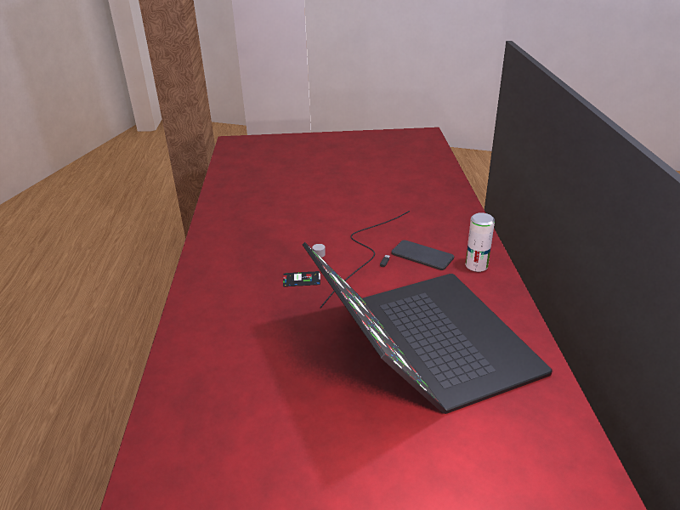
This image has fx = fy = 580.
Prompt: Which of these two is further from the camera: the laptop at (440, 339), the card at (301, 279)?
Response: The card.

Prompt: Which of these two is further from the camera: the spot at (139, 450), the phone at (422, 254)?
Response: The phone at (422, 254).

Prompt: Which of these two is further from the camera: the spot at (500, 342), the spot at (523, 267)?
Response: The spot at (523, 267).

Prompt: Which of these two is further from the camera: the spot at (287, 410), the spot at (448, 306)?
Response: The spot at (448, 306).

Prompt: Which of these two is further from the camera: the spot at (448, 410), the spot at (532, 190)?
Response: The spot at (532, 190).

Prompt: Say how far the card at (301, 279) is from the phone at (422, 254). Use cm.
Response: 30.4 cm.

